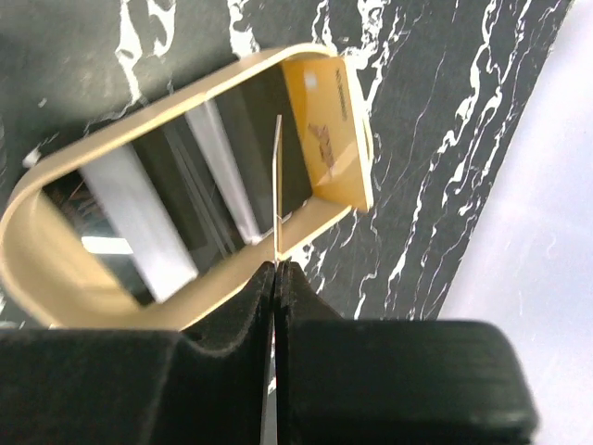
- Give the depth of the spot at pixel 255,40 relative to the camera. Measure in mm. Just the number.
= 204
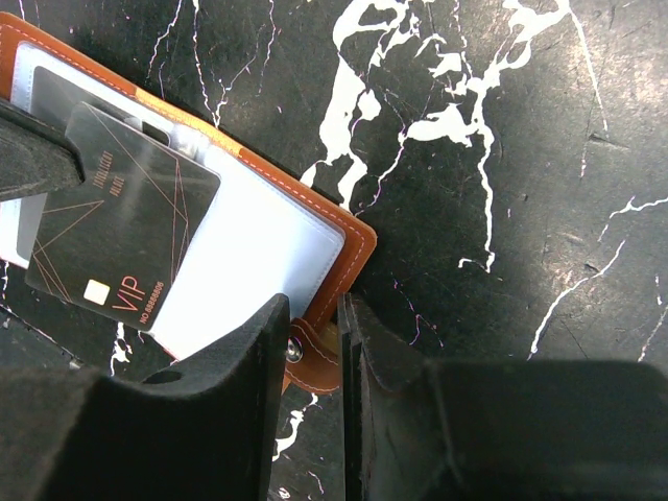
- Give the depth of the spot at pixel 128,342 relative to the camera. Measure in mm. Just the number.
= 205
